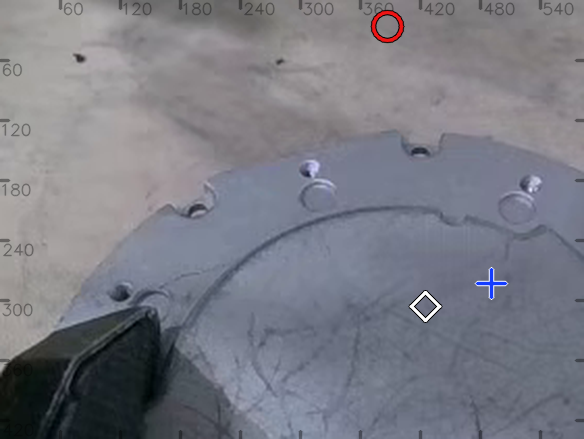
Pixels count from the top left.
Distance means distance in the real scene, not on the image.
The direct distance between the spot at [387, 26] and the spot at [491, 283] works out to 0.087 meters.
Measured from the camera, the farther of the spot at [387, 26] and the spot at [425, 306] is the spot at [387, 26].
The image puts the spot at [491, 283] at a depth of 0.102 meters.
